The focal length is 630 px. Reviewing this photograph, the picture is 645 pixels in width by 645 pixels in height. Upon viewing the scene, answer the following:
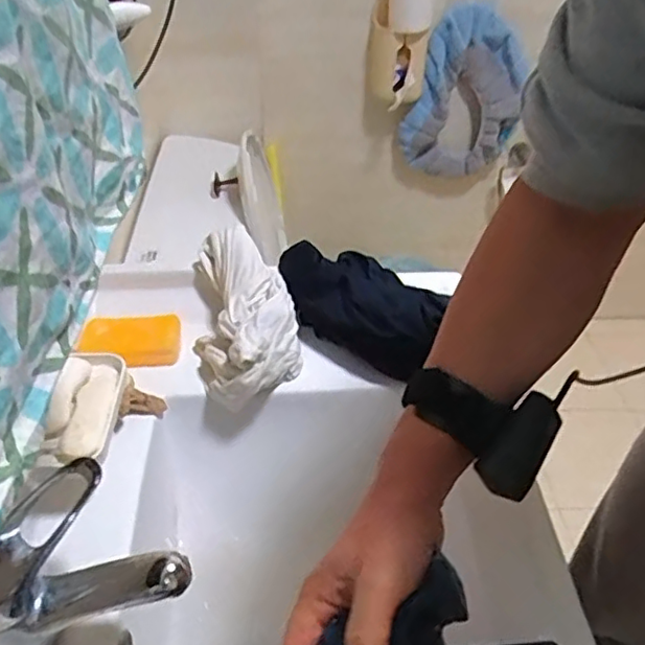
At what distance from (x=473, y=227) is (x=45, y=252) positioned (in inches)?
63.60

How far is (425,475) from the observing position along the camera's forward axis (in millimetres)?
405

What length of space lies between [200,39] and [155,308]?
680 mm

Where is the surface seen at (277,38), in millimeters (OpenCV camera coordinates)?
(-93, -590, 1297)

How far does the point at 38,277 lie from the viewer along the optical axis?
233mm

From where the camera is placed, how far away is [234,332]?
2.053 ft

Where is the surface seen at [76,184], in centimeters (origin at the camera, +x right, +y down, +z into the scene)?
(-11.1, -6.2, 28.1)

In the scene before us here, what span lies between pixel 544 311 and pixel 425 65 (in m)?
1.069

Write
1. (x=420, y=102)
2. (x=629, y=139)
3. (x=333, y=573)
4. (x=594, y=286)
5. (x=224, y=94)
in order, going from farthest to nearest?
(x=420, y=102) > (x=224, y=94) > (x=594, y=286) > (x=333, y=573) > (x=629, y=139)

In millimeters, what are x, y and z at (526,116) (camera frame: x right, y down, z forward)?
(135, -136, 414)

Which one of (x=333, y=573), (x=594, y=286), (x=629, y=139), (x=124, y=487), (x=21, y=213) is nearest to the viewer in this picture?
(x=21, y=213)

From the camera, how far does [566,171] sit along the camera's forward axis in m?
0.378

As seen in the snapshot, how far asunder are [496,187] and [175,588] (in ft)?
4.787

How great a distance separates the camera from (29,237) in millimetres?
229

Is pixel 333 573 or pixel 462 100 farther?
pixel 462 100

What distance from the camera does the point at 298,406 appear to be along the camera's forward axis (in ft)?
2.280

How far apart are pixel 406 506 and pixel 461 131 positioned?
50.52 inches

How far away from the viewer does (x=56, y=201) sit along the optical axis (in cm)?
25.2

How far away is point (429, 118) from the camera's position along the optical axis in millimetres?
1452

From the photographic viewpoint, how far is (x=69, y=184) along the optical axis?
0.274 m

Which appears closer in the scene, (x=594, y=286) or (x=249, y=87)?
(x=594, y=286)

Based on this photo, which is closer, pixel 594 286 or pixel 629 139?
pixel 629 139

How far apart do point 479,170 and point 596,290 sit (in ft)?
3.934
